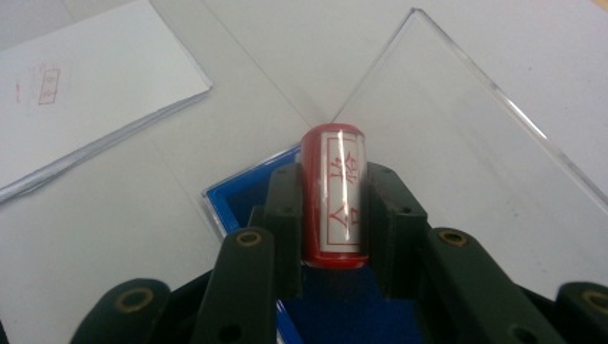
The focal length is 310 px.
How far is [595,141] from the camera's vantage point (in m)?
0.228

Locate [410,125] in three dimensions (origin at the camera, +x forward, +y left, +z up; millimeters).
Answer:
(220, -76, 33)

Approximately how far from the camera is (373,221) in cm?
8.7

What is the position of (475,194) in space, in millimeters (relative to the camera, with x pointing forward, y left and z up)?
(204, -113, -15)

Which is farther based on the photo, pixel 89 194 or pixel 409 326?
pixel 89 194

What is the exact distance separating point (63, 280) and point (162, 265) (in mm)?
51

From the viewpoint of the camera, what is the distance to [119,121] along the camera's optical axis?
195 mm

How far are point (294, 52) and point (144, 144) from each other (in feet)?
0.415

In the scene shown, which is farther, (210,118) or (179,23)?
(179,23)

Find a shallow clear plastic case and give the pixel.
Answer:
(237, 205)

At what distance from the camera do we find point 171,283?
169 mm

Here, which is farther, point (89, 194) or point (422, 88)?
point (422, 88)

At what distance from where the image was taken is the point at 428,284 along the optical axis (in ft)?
0.234

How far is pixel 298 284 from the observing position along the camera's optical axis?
7.8cm

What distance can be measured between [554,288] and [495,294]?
0.181 meters

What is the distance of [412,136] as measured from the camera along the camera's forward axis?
21.6 cm

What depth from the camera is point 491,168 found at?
212mm

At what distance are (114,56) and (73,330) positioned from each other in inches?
6.85
